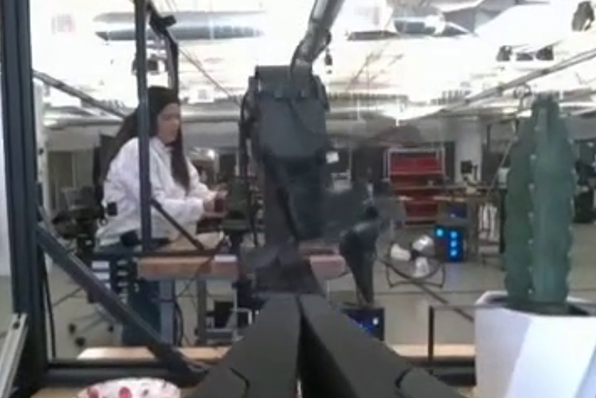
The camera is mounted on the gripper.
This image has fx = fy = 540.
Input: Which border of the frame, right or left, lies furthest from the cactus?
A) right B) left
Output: B) left
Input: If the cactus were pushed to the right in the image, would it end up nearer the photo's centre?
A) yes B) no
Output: B) no
